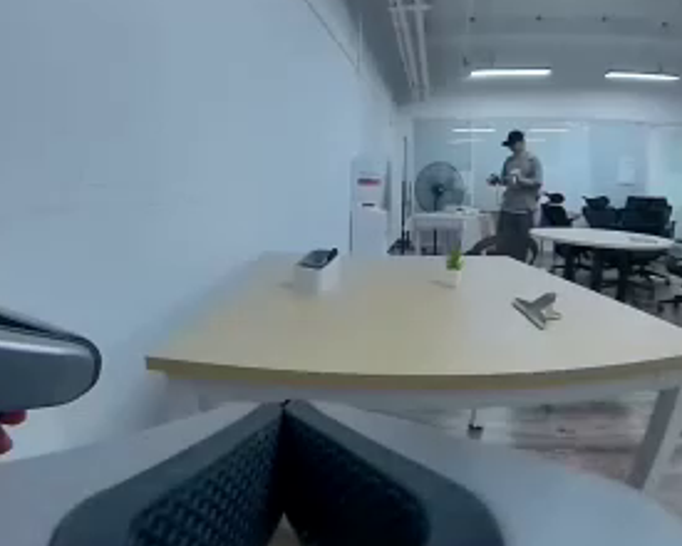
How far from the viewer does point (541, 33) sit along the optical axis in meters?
4.678

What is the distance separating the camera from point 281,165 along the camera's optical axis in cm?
171.7

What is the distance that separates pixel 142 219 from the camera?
0.874 meters

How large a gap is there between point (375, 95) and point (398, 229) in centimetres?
201.5

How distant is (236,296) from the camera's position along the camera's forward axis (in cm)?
88.9

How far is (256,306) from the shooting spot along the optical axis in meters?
0.830

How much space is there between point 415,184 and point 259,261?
457.5cm

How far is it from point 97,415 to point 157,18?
1065mm

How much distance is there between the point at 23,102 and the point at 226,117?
0.777 m

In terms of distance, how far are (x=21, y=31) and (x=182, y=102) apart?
0.531 m

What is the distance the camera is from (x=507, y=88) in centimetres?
505.6

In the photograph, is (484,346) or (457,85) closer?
(484,346)

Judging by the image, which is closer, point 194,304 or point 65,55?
point 65,55

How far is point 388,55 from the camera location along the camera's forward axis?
488.2 cm

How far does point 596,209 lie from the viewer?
391.2 cm

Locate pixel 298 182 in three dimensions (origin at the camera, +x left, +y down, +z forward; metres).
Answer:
(0.222, -0.485, 1.956)

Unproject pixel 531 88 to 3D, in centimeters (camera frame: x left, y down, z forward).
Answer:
(-294.5, -265.9, 499.1)

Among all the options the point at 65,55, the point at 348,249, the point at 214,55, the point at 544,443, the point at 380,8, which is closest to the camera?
the point at 65,55

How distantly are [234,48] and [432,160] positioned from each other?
4639 millimetres

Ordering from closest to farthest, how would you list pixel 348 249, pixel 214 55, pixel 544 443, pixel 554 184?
pixel 214 55, pixel 544 443, pixel 348 249, pixel 554 184

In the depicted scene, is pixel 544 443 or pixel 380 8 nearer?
pixel 544 443

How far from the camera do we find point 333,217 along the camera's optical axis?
2.675 m

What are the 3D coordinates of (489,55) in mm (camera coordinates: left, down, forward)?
(-2371, -3215, 5037)
